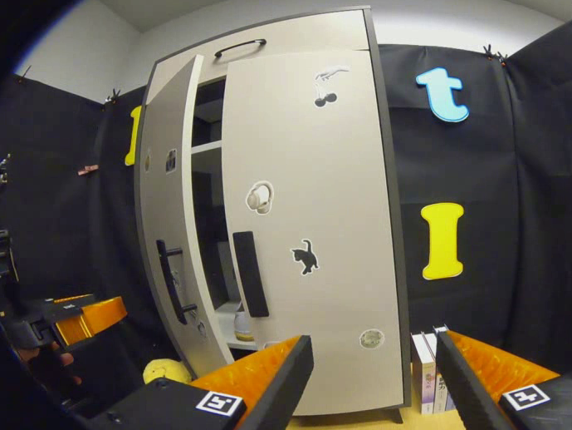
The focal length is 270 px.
Say whether the surface at (225,247) is located less than 400 millimetres from the camera that shot this. Reply YES or NO. NO.
depth of the surface at (299,203)
I need it in millimeters. 403
What's the spatial distance between the surface at (421,299) and the surface at (486,86) in millimeters? 1125
How far from the camera would you say the surface at (486,86) is in millimeters? 819
Estimate the distance that separates the surface at (437,275) and the surface at (543,140). I need it in millimeters. 782
Say the depth of the surface at (543,140). I need it in millimeters. 630
the depth at the surface at (421,299) in millimeters? 904
I want to know how far the surface at (535,51) is from the camera. I need it in millimeters. 523
